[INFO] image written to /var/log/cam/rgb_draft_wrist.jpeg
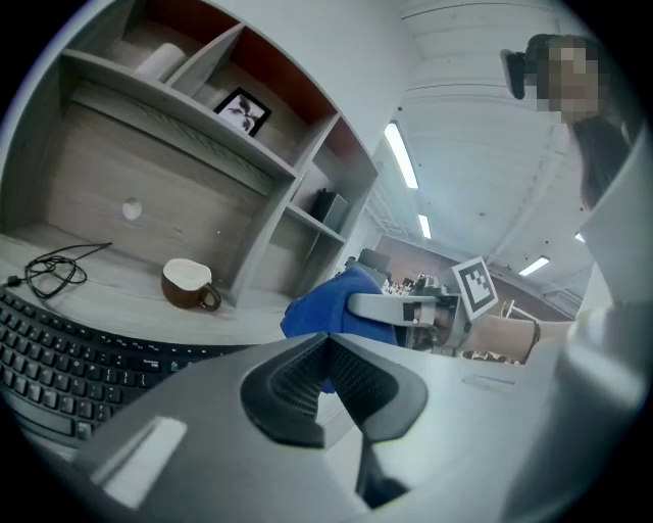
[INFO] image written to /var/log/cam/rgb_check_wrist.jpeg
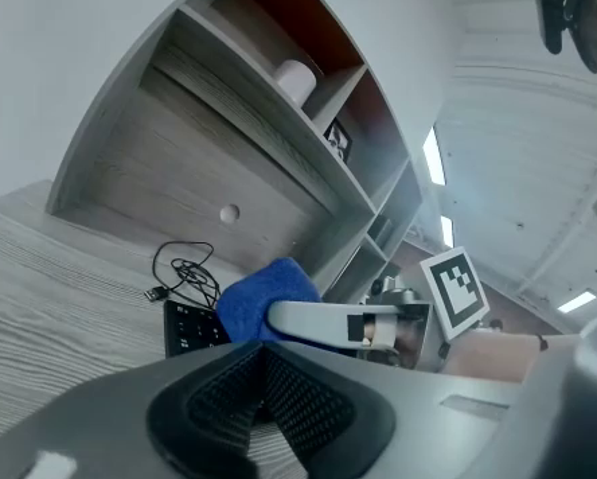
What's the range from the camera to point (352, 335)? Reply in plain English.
The depth is 14 cm.
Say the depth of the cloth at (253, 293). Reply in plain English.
About 17 cm from the camera.
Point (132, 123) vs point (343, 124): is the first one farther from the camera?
no
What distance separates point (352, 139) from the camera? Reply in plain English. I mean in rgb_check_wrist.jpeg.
Close to 59 cm.
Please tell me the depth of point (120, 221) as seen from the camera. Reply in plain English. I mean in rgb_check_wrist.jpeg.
I'd say 28 cm.
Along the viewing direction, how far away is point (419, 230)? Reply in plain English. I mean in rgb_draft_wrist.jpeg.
Around 439 cm.
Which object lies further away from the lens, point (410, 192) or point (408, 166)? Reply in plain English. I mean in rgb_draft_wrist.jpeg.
I'd go with point (410, 192).
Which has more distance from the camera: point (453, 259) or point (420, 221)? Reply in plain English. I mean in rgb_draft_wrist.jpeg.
That's point (453, 259).
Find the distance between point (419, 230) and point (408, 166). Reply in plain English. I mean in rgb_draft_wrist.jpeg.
I get 320 cm.
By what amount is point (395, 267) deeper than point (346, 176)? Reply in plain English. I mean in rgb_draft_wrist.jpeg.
Point (395, 267) is farther by 467 cm.
